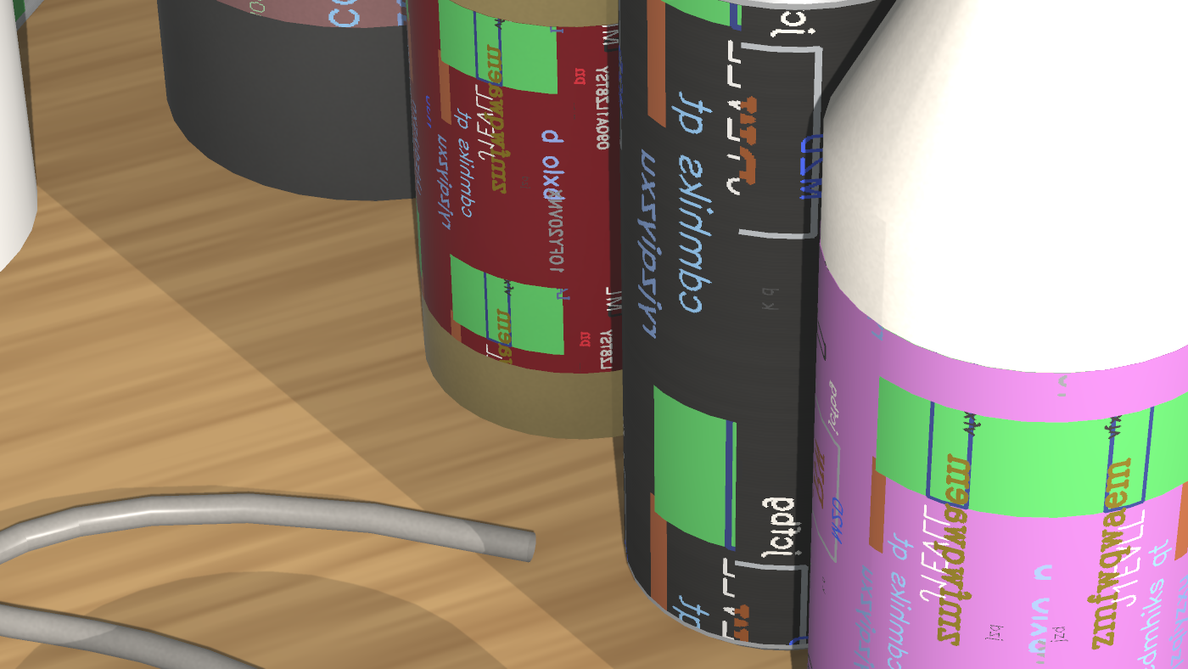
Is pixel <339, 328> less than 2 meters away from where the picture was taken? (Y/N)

Y

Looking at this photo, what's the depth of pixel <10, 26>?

0.697 meters, roughly.

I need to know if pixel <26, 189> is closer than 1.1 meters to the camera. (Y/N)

Y

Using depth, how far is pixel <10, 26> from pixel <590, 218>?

About 0.128 meters apart.

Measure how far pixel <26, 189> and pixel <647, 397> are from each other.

roughly 0.167 meters

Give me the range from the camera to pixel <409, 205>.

Its depth is about 0.726 meters.

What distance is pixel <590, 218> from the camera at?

Maybe 0.639 meters.

